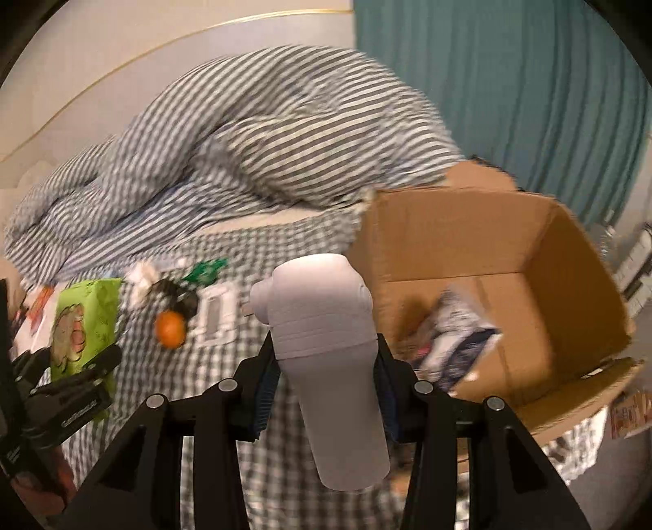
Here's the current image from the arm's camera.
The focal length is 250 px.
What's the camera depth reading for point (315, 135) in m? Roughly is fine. 0.38 m
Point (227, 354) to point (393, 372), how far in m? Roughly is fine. 0.28 m
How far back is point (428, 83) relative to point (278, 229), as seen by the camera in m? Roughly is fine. 0.60 m
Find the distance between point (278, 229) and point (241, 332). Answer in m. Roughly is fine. 0.22 m
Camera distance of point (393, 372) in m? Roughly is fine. 0.09 m
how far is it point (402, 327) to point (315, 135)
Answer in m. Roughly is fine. 0.33 m
